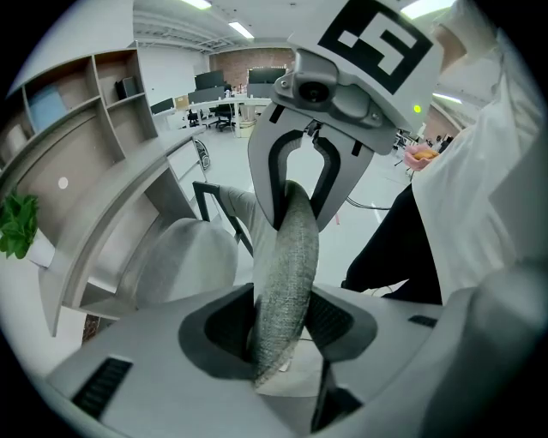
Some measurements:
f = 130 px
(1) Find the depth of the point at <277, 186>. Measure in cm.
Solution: The depth is 10.6 centimetres.
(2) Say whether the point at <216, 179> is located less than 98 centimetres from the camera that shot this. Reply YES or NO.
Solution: NO.
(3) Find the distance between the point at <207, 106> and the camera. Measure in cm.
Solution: 186.0 centimetres, roughly.
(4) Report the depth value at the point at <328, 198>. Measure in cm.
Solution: I'd say 9.9 centimetres.
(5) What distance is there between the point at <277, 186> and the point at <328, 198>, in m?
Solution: That's roughly 0.043 metres.
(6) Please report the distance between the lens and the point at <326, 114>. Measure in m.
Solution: Roughly 0.072 metres.
